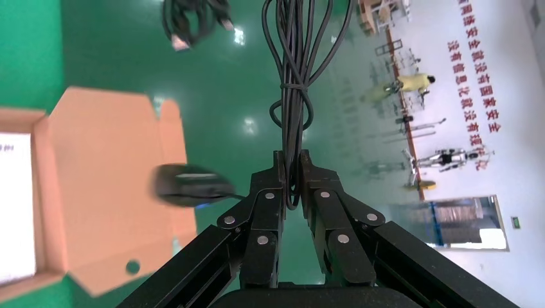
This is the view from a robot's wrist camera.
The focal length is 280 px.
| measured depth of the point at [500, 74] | 388 centimetres |
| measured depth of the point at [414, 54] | 434 centimetres |
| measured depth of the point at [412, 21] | 432 centimetres |
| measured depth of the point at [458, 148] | 415 centimetres |
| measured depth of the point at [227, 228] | 10 centimetres |
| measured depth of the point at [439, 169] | 426 centimetres |
